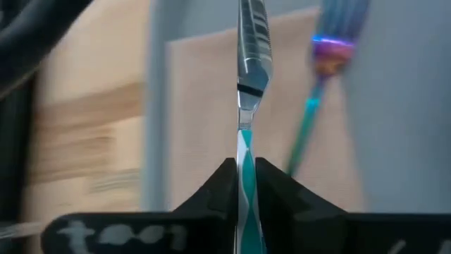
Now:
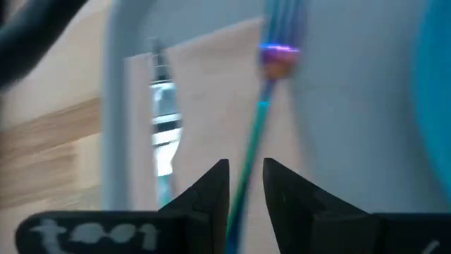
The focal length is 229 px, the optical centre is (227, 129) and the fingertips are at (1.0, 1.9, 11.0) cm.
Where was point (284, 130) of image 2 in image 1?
[333, 130]
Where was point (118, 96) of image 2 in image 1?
[160, 82]
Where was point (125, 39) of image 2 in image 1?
[168, 25]
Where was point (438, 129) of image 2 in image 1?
out of view
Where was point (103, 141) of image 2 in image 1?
[145, 126]
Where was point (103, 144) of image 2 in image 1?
[144, 129]
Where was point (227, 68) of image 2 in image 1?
[277, 61]
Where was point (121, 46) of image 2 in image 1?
[165, 31]
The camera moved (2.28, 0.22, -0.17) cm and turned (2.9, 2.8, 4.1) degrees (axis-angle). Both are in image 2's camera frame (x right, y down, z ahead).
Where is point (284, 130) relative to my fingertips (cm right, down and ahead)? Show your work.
In image 1: (333, 130)
Lens distortion: small
Without the rotation = (333, 130) rotated by (-2.9, -2.8, -4.1) degrees = (320, 134)
Parallax in x = 320 - 284 = 36 px
Pixels from centre = 320 - 227 = 93 px
Depth = (focal length * move right - pixels from centre * move ahead) / parallax = (229 * 2.28 - 93 * (-0.17)) / 36 = (522.12 - (-15.81)) / 36 = 537.93 / 36 = 14.9 cm
Right of the camera = (x - centre x) * depth / focal length = (284 - 227) * 14.9 / 229 = 3.7 cm
Down from the camera = (y - centre y) * depth / focal length = (130 - 129) * 14.9 / 229 = 0.1 cm
Offset = (right, down, depth) - fingertips = (3.7, 0.1, 14.9) - (1.0, 1.9, 11.0) = (2.7, -1.8, 3.9) cm
Between the fingers? no
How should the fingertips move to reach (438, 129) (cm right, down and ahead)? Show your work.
In image 1: out of view, so can't triangulate
Depth: about 11.0 cm
Right of the camera: about 10.3 cm
Down from the camera: about 0.0 cm
Offset = (right, down, depth) - fingertips = (10.3, 0.0, 11.0) - (1.0, 1.9, 11.0) = (9.3, -1.9, 0.0) cm
Between the fingers? no
